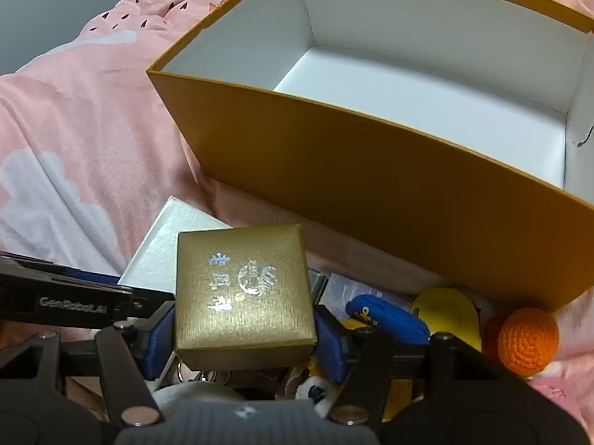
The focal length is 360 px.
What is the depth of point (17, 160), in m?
0.26
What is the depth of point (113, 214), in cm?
25.5
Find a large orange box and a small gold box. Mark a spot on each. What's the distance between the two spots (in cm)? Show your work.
Large orange box: at (462, 116), depth ≈ 26.5 cm
Small gold box: at (242, 297), depth ≈ 13.3 cm
Difference in the image plane ≈ 23.1 cm
Depth difference = 26.5 - 13.3 = 13.2 cm
Distance = √(difference in the image plane² + depth difference²) = √(23.1² + 13.2²) = 26.6 cm
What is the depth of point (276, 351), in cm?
12.5
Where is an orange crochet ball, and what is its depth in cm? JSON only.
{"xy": [528, 336], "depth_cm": 15.0}
